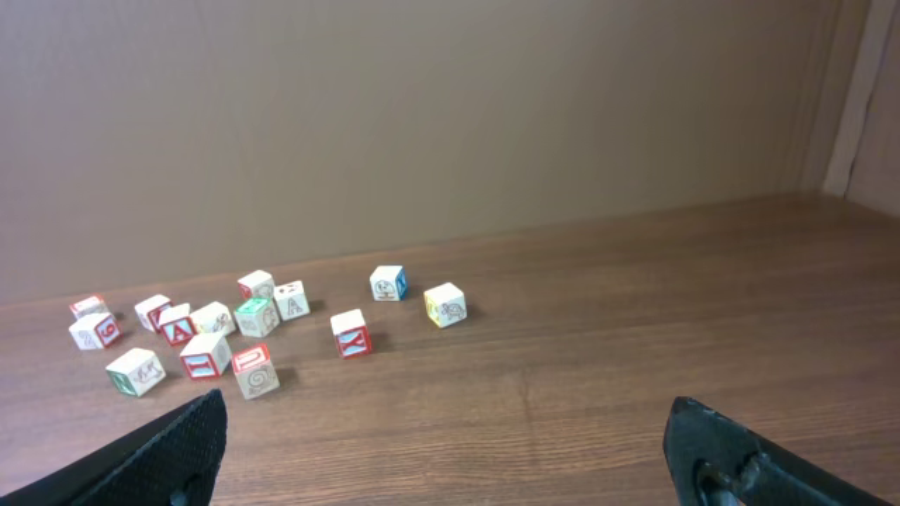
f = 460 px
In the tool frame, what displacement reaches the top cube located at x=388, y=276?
6.6 cm to the left / 16.5 cm down / 37.9 cm forward
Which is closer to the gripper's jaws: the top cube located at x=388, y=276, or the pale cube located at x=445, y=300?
pale cube
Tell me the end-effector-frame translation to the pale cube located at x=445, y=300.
0.3 cm to the left / 15.9 cm down / 31.8 cm forward
